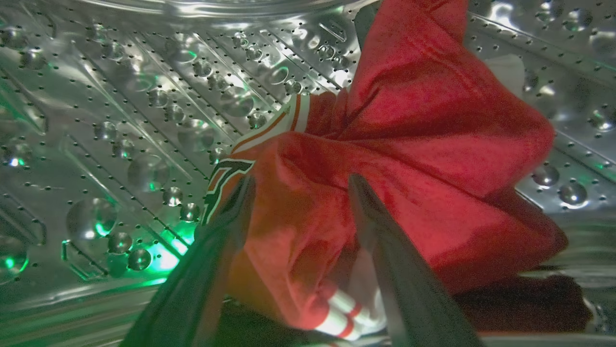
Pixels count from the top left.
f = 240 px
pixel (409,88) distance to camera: 17.3 cm
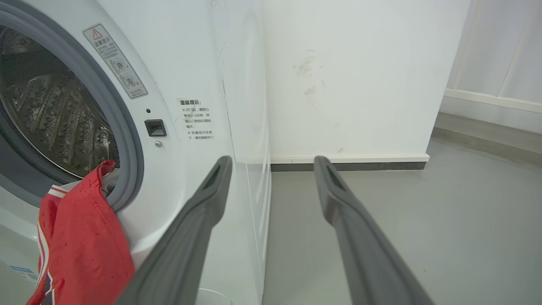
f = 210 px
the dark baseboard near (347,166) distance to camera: 94.4 cm
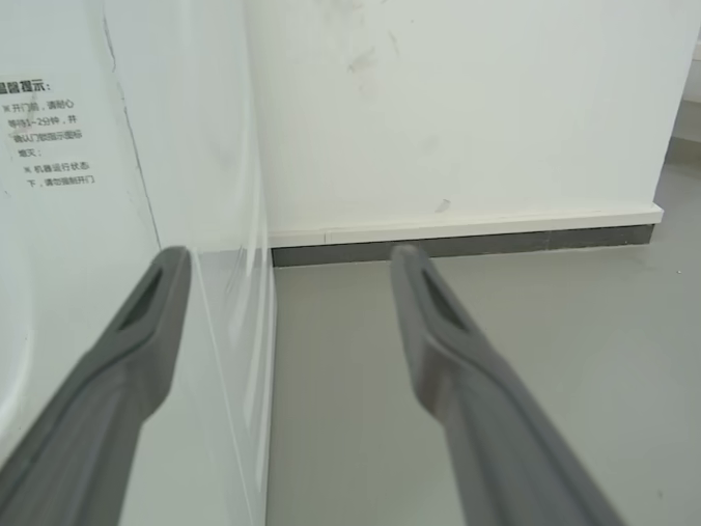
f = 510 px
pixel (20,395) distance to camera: 27.9 cm
